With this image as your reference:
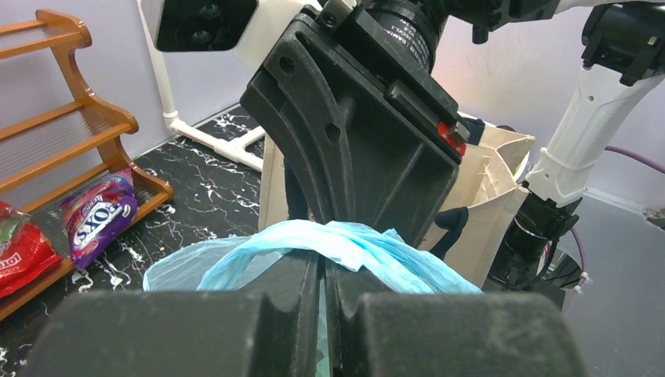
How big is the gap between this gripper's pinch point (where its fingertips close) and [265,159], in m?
0.314

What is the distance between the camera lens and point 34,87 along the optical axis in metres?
0.544

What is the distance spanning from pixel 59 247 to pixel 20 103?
23.7 centimetres

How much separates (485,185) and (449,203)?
102 mm

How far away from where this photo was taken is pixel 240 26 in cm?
16.6

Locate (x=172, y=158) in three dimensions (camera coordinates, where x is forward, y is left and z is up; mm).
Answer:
(749, 340, 74)

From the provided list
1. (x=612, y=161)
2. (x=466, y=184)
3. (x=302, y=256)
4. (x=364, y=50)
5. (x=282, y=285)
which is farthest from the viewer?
(x=612, y=161)

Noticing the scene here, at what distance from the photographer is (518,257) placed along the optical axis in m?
0.569

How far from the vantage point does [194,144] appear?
0.793 meters

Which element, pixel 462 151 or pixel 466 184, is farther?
pixel 466 184

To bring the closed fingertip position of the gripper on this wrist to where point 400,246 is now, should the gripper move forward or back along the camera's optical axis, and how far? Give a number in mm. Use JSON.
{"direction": "back", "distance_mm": 40}

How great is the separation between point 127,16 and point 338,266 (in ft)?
2.495

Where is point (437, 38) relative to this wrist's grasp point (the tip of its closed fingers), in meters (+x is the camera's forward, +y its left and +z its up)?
(0.043, -0.066, 0.105)

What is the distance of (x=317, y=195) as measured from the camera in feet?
0.514

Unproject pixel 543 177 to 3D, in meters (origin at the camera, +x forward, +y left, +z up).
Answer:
(0.476, -0.307, 0.020)

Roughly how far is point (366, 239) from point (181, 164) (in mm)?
713

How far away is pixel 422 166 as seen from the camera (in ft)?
0.512

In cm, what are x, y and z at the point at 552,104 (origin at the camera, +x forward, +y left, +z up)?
(71.8, -48.4, 18.8)

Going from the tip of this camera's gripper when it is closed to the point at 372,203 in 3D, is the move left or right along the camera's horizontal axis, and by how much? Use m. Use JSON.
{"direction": "right", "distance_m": 0.022}

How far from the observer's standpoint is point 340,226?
4.79 inches

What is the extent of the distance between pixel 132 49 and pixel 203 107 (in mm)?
237

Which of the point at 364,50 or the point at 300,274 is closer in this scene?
the point at 300,274

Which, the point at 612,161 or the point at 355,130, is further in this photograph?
the point at 612,161

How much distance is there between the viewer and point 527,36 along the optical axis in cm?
68.0

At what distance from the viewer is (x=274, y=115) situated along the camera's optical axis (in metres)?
0.160

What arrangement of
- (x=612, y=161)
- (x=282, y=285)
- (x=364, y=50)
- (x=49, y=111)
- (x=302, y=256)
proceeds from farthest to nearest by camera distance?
1. (x=612, y=161)
2. (x=49, y=111)
3. (x=364, y=50)
4. (x=302, y=256)
5. (x=282, y=285)

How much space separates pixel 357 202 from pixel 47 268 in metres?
0.536
